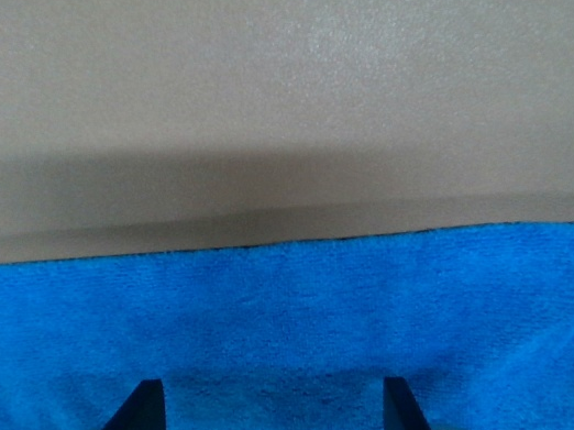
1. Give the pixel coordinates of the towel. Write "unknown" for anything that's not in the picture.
(x=299, y=323)
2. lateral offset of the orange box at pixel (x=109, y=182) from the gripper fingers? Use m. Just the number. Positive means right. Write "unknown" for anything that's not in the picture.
unknown
